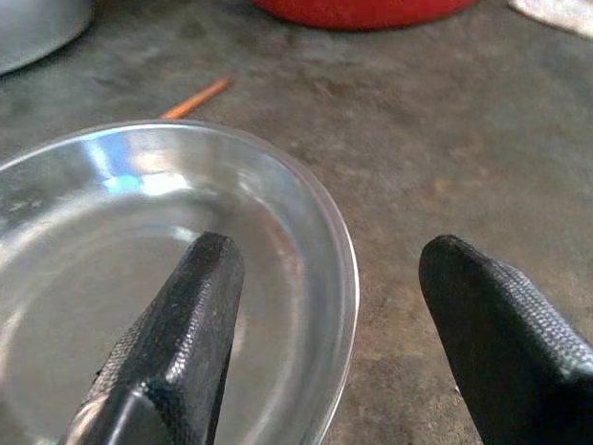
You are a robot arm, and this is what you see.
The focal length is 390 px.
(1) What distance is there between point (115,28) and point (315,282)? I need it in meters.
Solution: That's roughly 0.305 m.
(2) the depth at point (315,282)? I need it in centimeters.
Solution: About 15.2 cm.
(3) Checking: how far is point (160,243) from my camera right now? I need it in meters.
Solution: 0.172 m, roughly.
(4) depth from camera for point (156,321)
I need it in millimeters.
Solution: It's roughly 65 mm from the lens.
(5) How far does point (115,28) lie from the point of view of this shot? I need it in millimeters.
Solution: 328 mm or so.
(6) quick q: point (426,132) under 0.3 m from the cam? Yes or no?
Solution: Yes.
